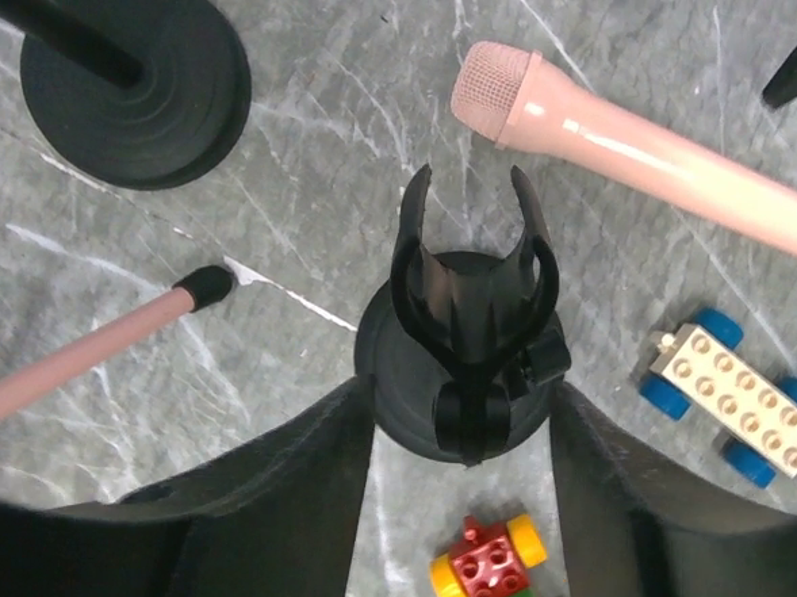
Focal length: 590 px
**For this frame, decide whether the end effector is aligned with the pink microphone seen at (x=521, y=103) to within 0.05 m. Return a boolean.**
True

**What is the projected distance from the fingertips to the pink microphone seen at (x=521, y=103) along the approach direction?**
0.175 m.

